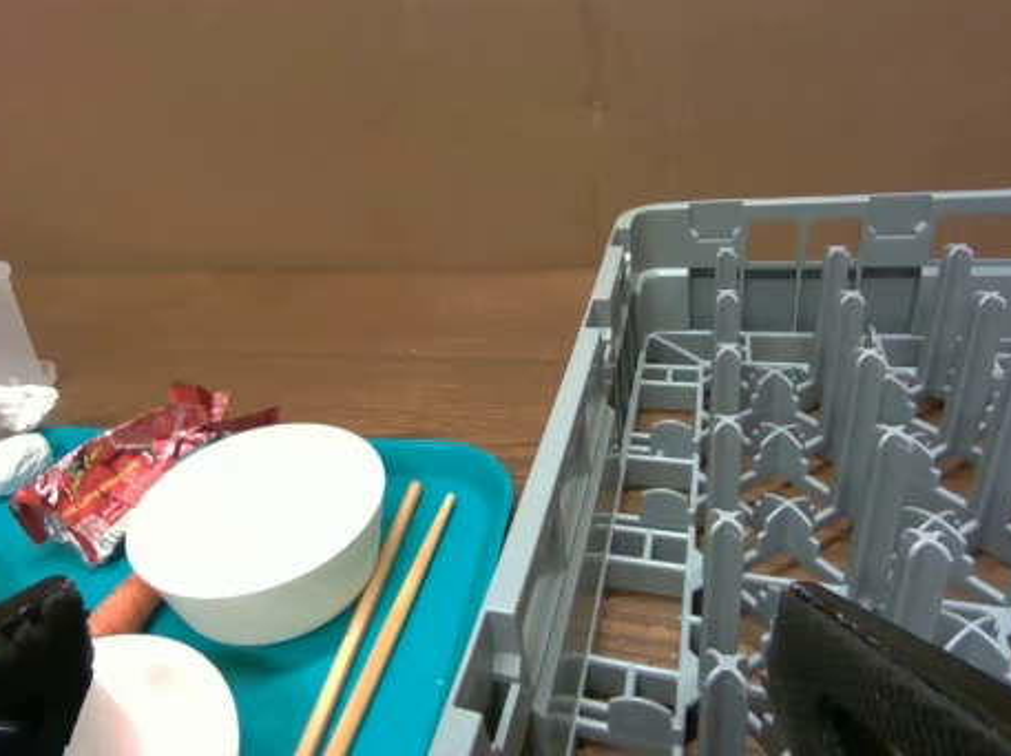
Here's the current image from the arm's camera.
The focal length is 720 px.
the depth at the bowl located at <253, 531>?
about 0.329 m

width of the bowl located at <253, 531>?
about 0.112 m

